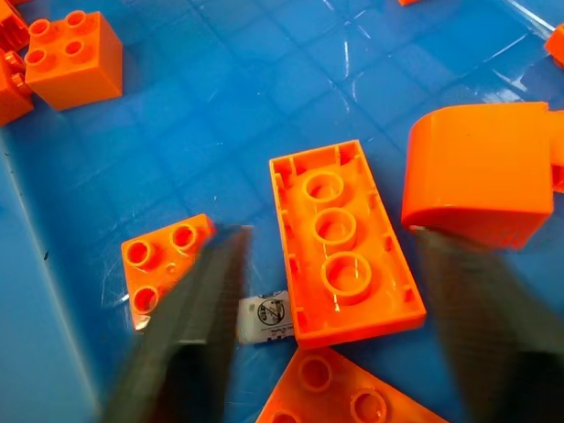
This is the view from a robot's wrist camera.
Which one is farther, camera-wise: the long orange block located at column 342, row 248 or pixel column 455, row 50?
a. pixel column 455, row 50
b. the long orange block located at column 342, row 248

a.

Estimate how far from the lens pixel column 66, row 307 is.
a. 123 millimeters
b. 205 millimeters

a.

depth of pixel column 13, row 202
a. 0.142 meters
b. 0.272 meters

a.

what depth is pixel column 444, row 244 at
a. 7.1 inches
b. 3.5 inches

b.

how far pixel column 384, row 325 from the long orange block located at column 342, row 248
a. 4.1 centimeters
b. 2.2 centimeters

b.

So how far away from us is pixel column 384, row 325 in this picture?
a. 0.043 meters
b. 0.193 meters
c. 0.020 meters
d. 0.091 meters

d.

